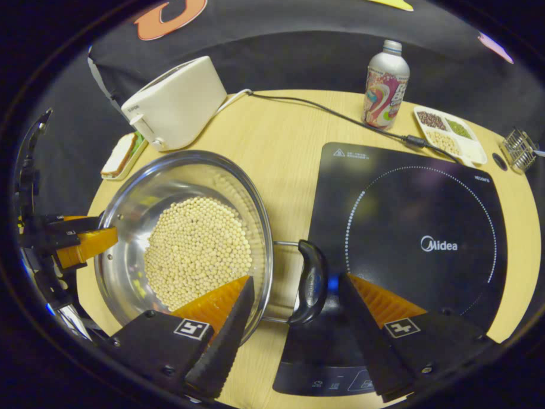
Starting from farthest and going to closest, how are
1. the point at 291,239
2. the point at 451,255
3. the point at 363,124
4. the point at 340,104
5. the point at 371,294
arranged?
the point at 340,104 → the point at 363,124 → the point at 291,239 → the point at 451,255 → the point at 371,294

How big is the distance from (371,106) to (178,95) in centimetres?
33.9

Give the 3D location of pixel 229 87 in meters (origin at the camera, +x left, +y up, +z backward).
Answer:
(0.148, 0.420, -0.496)

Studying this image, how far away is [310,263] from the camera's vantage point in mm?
151

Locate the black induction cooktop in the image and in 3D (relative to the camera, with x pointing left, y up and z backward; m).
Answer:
(417, 225), at (-0.149, -0.025, -0.156)

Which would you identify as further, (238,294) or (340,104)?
(340,104)

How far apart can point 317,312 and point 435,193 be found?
0.641 ft

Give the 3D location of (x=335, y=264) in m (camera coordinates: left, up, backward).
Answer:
(-0.058, -0.064, -0.167)

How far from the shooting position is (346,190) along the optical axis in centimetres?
19.9

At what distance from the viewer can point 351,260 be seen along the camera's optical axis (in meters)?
0.164

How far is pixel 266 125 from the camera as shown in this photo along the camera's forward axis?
353 mm

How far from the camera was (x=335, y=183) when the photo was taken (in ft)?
0.675

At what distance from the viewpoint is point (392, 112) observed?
24.4cm

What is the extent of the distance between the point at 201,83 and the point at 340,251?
1.420 feet

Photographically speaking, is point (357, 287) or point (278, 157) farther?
point (278, 157)

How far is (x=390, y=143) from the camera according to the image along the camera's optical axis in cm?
27.4

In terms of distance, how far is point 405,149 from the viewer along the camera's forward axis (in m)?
0.262

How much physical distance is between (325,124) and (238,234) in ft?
0.881
